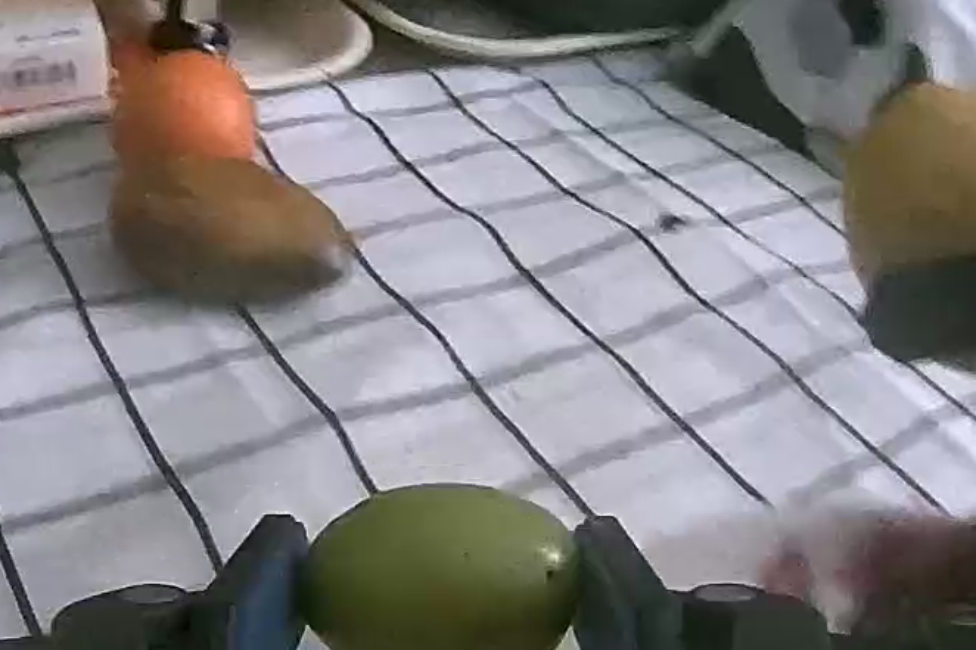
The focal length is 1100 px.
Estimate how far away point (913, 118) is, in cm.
20.4
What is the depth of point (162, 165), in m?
0.322
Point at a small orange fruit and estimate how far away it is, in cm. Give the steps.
Position in the image: (174, 105)
Opposite edges: (113, 107), (253, 104)
Apparent size = √((253 − 113)² + (107 − 104)²) = 140 px
Physical size ≈ 4.7 cm
Distance = focal length × physical size / apparent size = 1100 × 4.7 / 140 = 36.9 cm
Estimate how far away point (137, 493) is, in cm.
26.1
